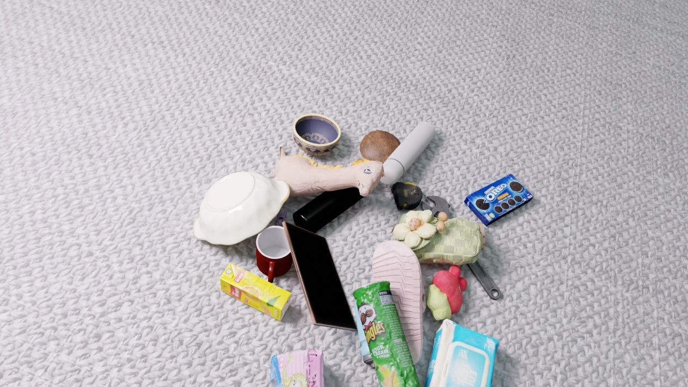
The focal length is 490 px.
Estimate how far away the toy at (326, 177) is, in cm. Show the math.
Edge pixels: (274, 168), (378, 183)
Physical size across the view ≈ 22.9 cm
Size in pixels = √((378 - 274)² + (183 - 168)²) = 105 px
Distance = focal length · physical size / size in pixels = 490 · 22.9 / 105 = 106.9 cm
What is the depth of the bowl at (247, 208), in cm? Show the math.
Edge pixels: (195, 236), (288, 185)
Physical size across the view ≈ 21.7 cm
Size in pixels = √((288 - 195)² + (236 - 185)²) = 106 px
Distance = focal length · physical size / size in pixels = 490 · 21.7 / 106 = 100.3 cm
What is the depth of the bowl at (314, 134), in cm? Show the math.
Edge pixels: (292, 134), (340, 134)
Physical size across the view ≈ 11.4 cm
Size in pixels = 340 - 292 = 48 px
Distance = focal length · physical size / size in pixels = 490 · 11.4 / 48 = 116.4 cm
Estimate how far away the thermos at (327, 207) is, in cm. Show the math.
Edge pixels: (299, 227), (355, 187)
Physical size across the view ≈ 15.1 cm
Size in pixels = √((355 - 299)² + (227 - 187)²) = 69 px
Distance = focal length · physical size / size in pixels = 490 · 15.1 / 69 = 107.2 cm
